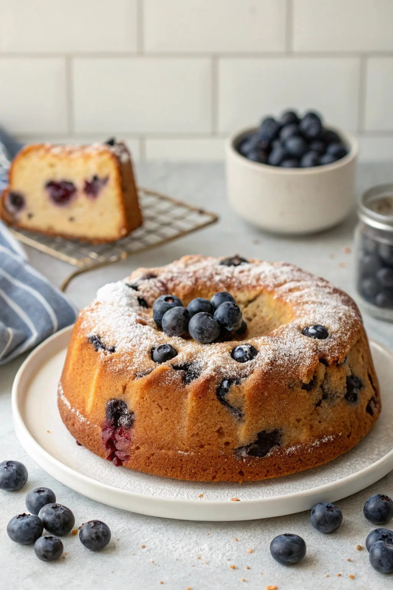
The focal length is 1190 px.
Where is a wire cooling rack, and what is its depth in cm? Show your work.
Pixel: (140, 240)
Edges: (28, 245), (214, 213)
Size in pixels = sqrt((214 - 28)^2 + (245 - 213)^2) = 189 px
Actual size ≈ 17.1 cm
Depth = focal length * actual size / size in pixels = 1190 * 17.1 / 189 = 107.7 cm
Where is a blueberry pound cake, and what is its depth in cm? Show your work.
Pixel: (220, 372)
Edges: (62, 374), (374, 369)
Size in pixels = sqrt((374 - 62)^2 + (374 - 369)^2) = 312 px
Actual size ≈ 20.0 cm
Depth = focal length * actual size / size in pixels = 1190 * 20.0 / 312 = 76.3 cm
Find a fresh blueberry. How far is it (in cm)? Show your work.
Pixel: (56, 518)
Edges: (41, 508), (71, 528)
Size in pixels = sqrt((71 - 41)^2 + (528 - 508)^2) = 36 px
Actual size ≈ 2.2 cm
Depth = focal length * actual size / size in pixels = 1190 * 2.2 / 36 = 72.7 cm
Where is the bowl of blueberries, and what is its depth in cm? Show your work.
Pixel: (291, 173)
Edges: (227, 169), (354, 178)
Size in pixels = sqrt((354 - 227)^2 + (178 - 169)^2) = 127 px
Actual size ≈ 11.6 cm
Depth = focal length * actual size / size in pixels = 1190 * 11.6 / 127 = 108.7 cm
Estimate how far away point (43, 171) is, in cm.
105.7
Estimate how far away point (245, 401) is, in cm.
74.4
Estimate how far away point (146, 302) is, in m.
0.825
